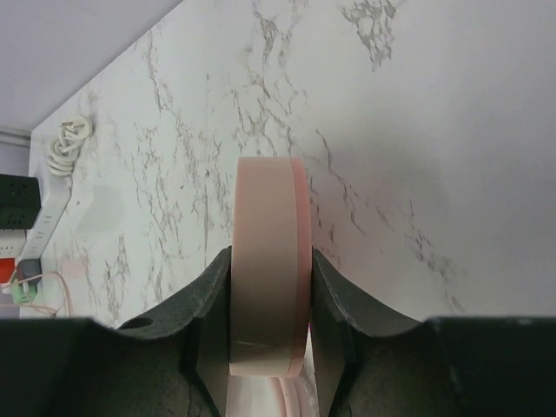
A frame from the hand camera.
Which object has the greater depth, the surface at x=266, y=219 or the surface at x=331, y=101? Answer: The surface at x=331, y=101
is the round pink disc at x=265, y=278 closer than 6 cm to the camera
(Y/N) Answer: N
Which one is less deep in the scene, the surface at x=539, y=225 or the surface at x=180, y=331? Answer: The surface at x=180, y=331
camera to the surface at x=496, y=311 distance pls Answer: 13.8 cm
